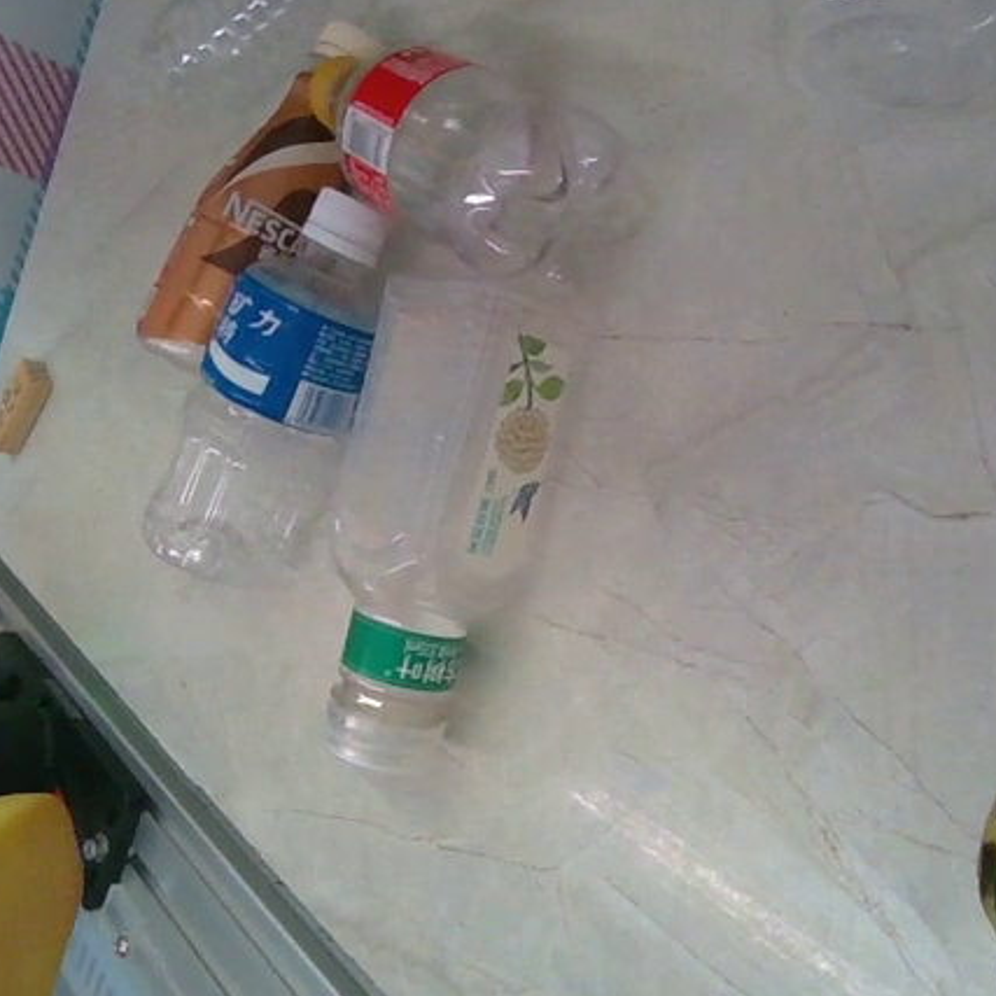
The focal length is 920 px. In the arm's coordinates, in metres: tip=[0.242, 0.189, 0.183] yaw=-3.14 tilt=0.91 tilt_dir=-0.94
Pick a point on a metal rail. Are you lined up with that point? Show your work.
Metal rail: at (192, 861)
Spot straight below the gripper: (950, 761)
Error right in the picture ≈ -0.335 m
Error up in the picture ≈ -0.052 m
Picture right, in the arm's axes = (cos(yaw), sin(yaw)) = (cos(-3.14), sin(-3.14)) = (-1.000, -0.002)
Picture up, in the arm's axes = (-sin(yaw), cos(yaw)) = (0.002, -1.000)
Move = error right × picture right + error up × picture up = -0.335 × (-1.000, -0.002) + (-0.052) × (0.002, -1.000) = (0.335, 0.053) m
New position = tip + move = (0.242, 0.189) + (0.335, 0.053) = (0.577, 0.242) m
Length of the move = √(0.335² + 0.053²) = 0.339 m
Lined up (within 0.02 m)? 0.339 ≥ 0.02, so no
